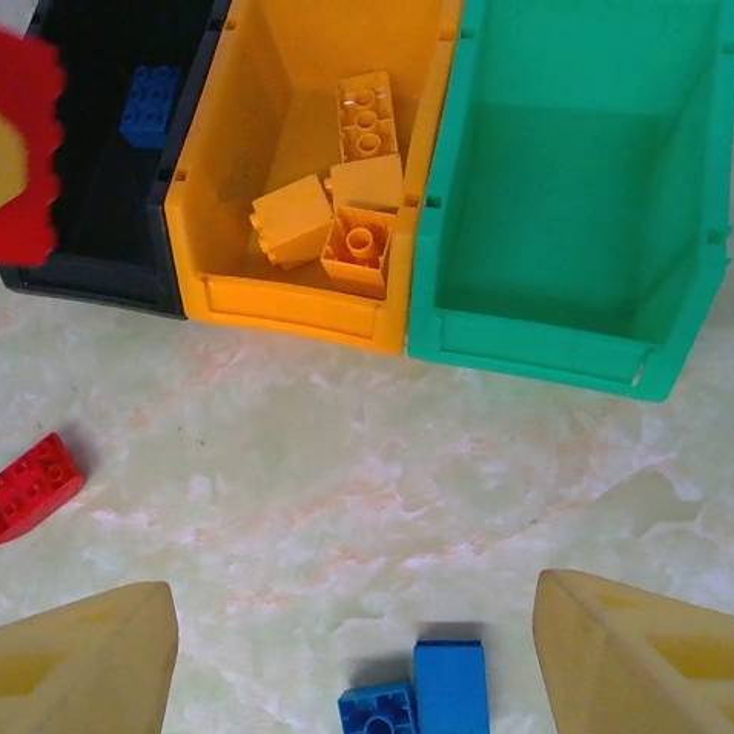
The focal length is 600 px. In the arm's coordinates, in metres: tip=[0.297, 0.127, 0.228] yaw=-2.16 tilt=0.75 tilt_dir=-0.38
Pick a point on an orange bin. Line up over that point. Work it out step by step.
Orange bin: at (307, 300)
Going straight down, the gripper lands at: (441, 566)
Error right in the picture ≈ -0.053 m
Error up in the picture ≈ 0.128 m
Picture right, in the arm's axes = (cos(yaw), sin(yaw)) = (cos(-2.16), sin(-2.16)) = (-0.556, -0.831)
Picture up, in the arm's axes = (-sin(yaw), cos(yaw)) = (0.831, -0.556)
Move = error right · picture right + error up · picture up = -0.053 · (-0.556, -0.831) + 0.128 · (0.831, -0.556) = (0.136, -0.027) m
Goal = tip + move = (0.297, 0.127) + (0.136, -0.027) = (0.433, 0.100) m
Distance to move = √(0.136² + (-0.027)²) = 0.139 m
Lined up already (within 0.02 m)? 0.139 ≥ 0.02, so no
